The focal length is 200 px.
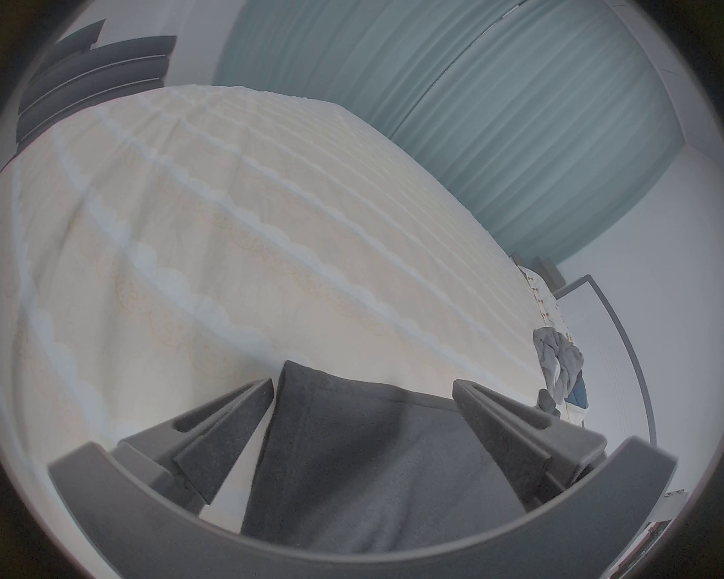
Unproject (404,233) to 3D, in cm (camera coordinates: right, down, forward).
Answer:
(6.3, -8.2, 27.6)

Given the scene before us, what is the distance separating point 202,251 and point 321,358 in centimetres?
10.3

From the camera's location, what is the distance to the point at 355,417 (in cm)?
10.3

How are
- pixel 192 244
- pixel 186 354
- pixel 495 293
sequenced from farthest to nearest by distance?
pixel 495 293 > pixel 192 244 > pixel 186 354

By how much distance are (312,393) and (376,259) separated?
142 mm

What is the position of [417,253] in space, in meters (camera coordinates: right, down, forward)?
(0.080, -0.051, 0.267)

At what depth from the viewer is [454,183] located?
1.17 meters

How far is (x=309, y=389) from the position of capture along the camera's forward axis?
100mm

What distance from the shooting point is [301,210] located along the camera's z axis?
0.18 m

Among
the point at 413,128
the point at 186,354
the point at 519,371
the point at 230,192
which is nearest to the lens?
the point at 186,354

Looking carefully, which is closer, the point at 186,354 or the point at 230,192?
the point at 186,354

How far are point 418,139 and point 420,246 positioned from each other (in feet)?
3.98

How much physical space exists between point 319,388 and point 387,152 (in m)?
0.72

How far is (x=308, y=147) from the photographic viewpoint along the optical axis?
0.880 feet

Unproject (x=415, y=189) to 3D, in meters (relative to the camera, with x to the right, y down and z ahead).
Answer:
(0.141, -0.262, 0.468)

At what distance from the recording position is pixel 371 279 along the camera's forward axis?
18.1 cm

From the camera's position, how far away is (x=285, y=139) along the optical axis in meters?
0.24

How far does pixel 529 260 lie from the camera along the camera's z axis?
143.8 cm

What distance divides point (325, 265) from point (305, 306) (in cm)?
4.2

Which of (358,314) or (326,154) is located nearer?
(358,314)

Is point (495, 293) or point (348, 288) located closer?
point (348, 288)

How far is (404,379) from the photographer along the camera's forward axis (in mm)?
143

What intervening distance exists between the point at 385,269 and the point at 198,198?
183mm
